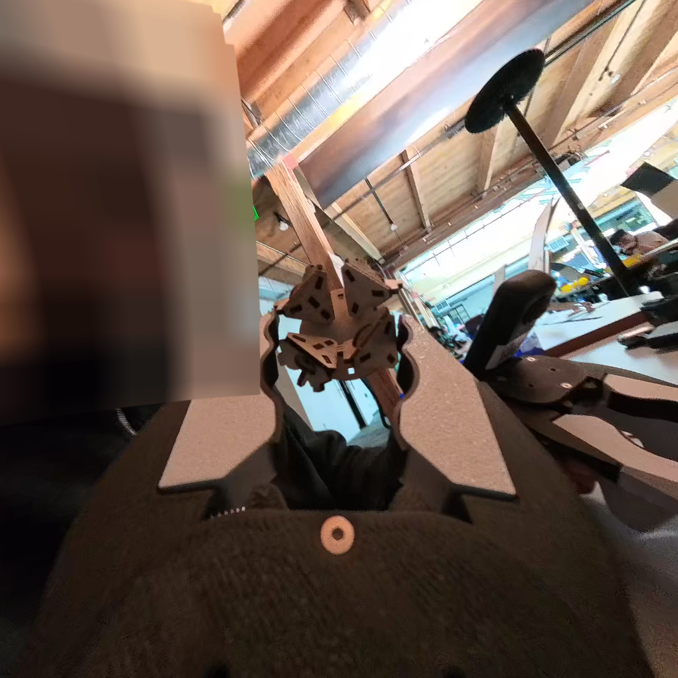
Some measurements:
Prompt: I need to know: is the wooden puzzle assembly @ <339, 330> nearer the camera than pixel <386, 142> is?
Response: yes

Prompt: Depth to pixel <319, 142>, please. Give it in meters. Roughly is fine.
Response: roughly 2.61 m

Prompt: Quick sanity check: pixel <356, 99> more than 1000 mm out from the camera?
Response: yes

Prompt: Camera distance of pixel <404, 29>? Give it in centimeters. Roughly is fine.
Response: roughly 175 cm

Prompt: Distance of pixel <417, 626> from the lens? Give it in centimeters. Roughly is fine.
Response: roughly 4 cm

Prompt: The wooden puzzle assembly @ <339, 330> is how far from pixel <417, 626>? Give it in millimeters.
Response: roughly 119 mm

